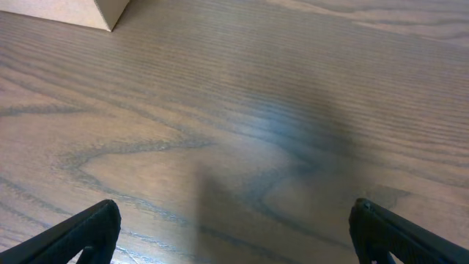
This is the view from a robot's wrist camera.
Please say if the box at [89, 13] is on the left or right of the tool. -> left
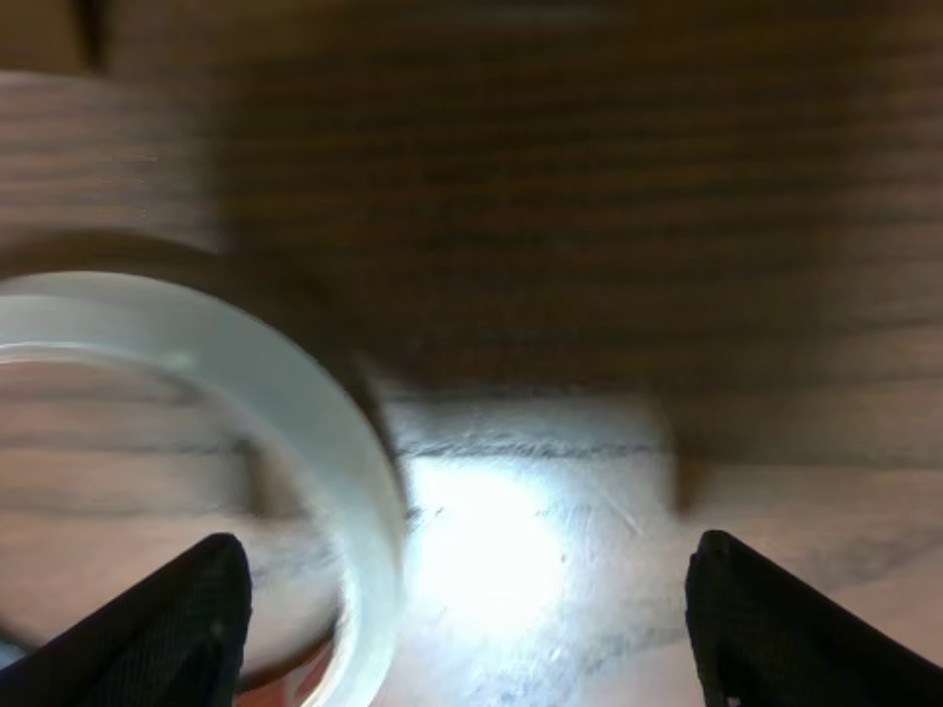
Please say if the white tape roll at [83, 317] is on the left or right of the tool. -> left
